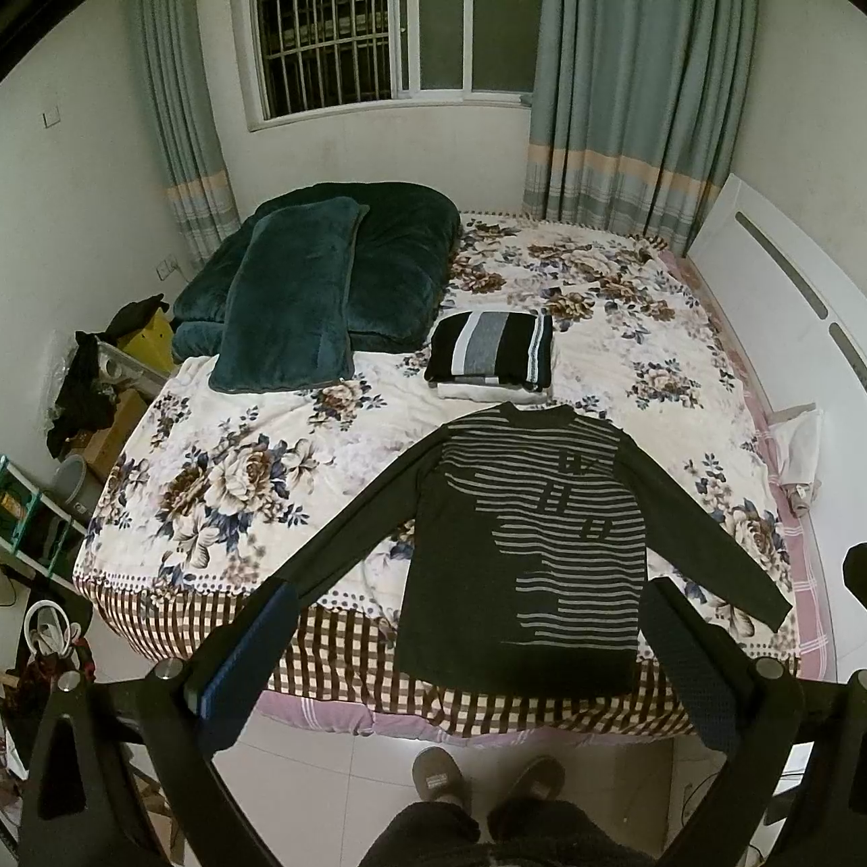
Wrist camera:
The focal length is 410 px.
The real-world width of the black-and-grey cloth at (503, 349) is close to 27.9 cm.
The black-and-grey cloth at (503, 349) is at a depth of 89.9 cm.
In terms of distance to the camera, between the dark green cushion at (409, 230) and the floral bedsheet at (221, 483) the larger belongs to the dark green cushion.
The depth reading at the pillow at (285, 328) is 94.8 cm.
